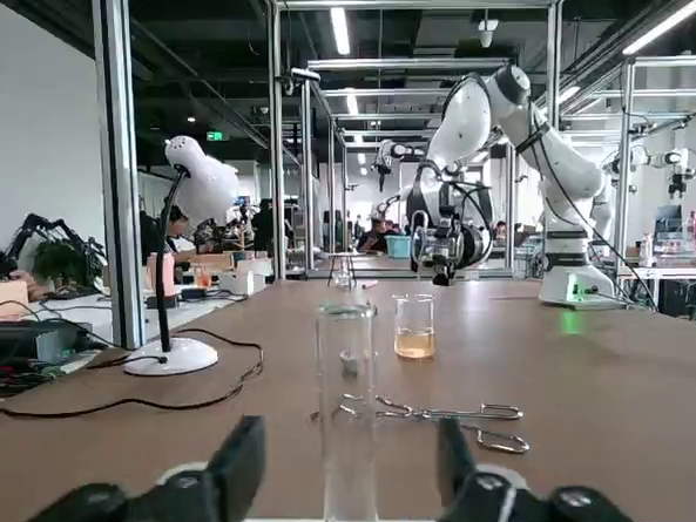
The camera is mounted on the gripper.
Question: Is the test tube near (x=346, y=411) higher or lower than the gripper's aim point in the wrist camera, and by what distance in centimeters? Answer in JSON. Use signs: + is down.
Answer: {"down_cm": -0.9}

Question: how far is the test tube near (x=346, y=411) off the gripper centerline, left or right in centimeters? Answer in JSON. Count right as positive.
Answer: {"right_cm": -0.2}

